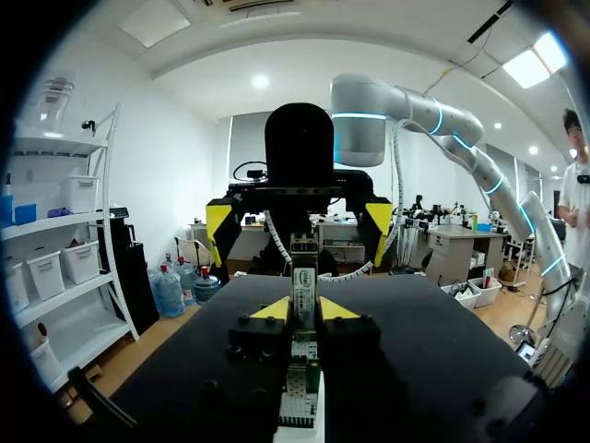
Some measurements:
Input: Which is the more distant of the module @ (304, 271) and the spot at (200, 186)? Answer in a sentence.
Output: Measured from the camera, the farther of the module @ (304, 271) and the spot at (200, 186) is the spot at (200, 186).
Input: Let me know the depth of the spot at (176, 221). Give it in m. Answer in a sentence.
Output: From the lens, the spot at (176, 221) is about 2.15 m away.
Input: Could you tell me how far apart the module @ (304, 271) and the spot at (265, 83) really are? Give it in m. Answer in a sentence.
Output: The estimated distance from the spot at (265, 83) to the module @ (304, 271) is 2.67 m.
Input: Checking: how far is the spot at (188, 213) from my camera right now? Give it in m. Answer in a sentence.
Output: Seen from the camera, the spot at (188, 213) lies at a depth of 2.41 m.
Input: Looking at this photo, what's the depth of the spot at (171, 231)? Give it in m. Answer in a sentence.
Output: Seen from the camera, the spot at (171, 231) lies at a depth of 2.04 m.
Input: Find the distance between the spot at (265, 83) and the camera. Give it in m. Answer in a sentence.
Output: The estimated depth of the spot at (265, 83) from the camera is 1.97 m.
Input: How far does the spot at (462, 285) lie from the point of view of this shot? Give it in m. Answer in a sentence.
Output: From where the picture was taken, the spot at (462, 285) is about 1.43 m away.
